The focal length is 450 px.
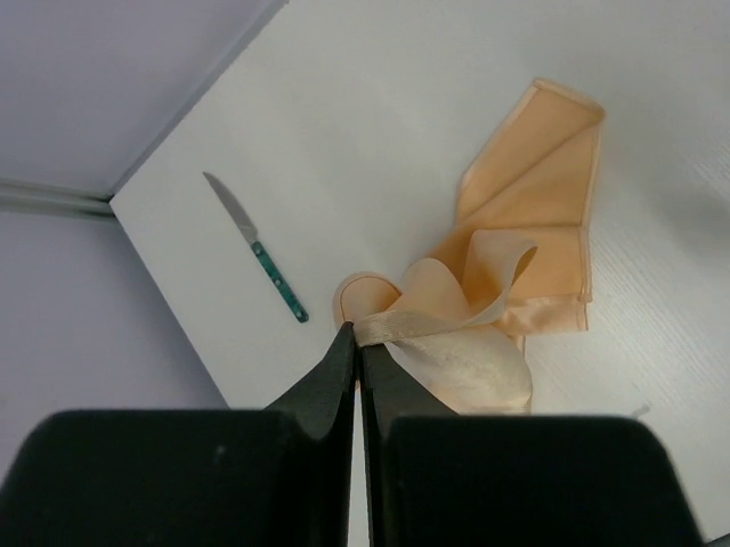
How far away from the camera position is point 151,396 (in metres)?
0.529

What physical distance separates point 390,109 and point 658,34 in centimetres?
25.3

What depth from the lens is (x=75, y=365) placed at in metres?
0.476

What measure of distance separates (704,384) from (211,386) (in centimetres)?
55.5

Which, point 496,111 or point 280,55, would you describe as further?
point 280,55

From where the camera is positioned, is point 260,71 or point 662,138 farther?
point 260,71

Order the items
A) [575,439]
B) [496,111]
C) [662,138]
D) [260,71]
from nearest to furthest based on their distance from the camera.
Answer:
[575,439]
[662,138]
[496,111]
[260,71]

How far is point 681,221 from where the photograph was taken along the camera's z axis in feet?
1.288

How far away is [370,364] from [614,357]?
39.1cm

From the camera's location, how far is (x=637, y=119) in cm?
40.1

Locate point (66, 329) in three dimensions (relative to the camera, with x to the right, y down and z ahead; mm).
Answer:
(-333, 60, 493)

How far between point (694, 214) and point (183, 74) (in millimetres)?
572

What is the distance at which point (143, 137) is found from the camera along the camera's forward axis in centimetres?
59.4

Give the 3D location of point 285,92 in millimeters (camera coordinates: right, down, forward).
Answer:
(-95, -217, 528)

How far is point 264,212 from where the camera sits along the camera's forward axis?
1.783ft

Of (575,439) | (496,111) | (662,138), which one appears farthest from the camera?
(496,111)

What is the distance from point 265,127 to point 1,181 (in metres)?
0.312

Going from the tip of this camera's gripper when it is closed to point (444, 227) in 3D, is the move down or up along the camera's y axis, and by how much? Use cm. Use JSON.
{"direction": "up", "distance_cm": 6.9}

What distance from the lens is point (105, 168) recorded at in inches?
23.58

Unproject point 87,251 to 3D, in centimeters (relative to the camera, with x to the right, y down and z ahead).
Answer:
(-36.9, -3.3, 58.7)

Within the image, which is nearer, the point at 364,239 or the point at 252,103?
the point at 364,239

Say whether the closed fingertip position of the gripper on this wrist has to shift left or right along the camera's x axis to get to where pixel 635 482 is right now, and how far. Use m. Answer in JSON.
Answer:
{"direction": "right", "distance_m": 0.023}

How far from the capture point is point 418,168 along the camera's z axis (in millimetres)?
474

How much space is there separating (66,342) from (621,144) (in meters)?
0.599

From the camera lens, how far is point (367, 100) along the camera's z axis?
49.2cm

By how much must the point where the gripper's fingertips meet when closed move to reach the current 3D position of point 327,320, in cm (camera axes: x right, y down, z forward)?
(-4.1, 3.3, 36.8)

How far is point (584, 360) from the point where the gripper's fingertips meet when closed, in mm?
352
